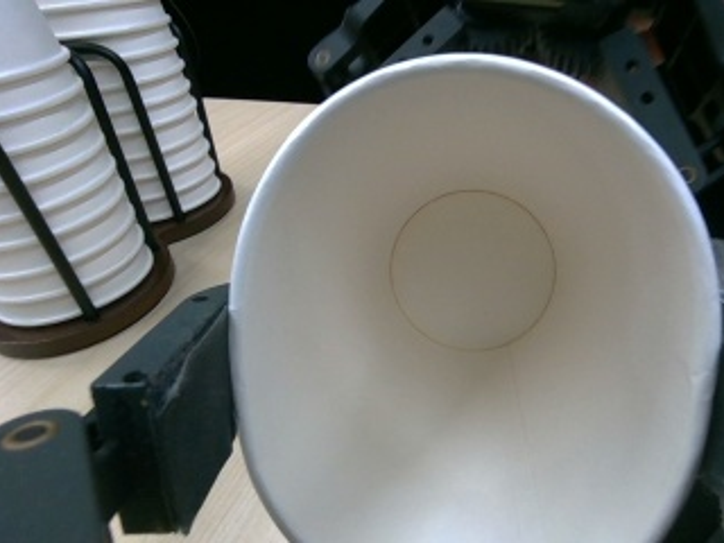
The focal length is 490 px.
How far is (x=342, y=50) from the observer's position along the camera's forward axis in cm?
14.4

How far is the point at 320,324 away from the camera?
3.98 inches

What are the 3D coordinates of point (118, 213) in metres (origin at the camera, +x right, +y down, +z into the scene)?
(-0.129, -0.031, 0.272)

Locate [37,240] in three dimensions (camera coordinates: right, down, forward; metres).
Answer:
(-0.151, -0.014, 0.239)

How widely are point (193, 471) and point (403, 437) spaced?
0.151ft

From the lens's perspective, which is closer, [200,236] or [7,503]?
[7,503]

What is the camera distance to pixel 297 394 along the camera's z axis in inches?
3.65

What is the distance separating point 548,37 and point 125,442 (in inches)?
5.38

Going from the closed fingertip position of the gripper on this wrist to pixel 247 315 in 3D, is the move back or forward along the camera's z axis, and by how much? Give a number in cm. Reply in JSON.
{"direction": "back", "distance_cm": 2.7}

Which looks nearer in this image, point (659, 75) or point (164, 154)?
point (659, 75)

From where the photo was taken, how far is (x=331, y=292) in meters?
0.11

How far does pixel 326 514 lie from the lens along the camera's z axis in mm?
84

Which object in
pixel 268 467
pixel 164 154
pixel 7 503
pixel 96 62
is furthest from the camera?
pixel 164 154

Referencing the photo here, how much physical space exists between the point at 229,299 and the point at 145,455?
0.088ft

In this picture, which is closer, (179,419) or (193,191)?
(179,419)

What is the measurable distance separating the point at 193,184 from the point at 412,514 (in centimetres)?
30.2

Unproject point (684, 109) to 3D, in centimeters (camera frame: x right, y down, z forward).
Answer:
(8.2, -4.1, 11.8)

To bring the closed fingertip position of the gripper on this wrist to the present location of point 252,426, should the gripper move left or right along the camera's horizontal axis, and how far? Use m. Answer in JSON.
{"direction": "left", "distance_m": 0.038}

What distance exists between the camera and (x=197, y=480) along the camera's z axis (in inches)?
2.95

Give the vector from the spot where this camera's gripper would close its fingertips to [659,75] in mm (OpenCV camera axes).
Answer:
(56, -56, 7)

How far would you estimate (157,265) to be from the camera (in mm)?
301

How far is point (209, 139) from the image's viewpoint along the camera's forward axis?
36.9 centimetres

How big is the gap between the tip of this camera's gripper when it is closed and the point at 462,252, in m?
0.03

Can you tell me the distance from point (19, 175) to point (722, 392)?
10.28 inches

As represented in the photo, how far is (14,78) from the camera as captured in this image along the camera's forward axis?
0.698ft

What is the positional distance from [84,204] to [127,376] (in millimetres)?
217

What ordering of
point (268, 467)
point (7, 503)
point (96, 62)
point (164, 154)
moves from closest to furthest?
point (7, 503) → point (268, 467) → point (96, 62) → point (164, 154)
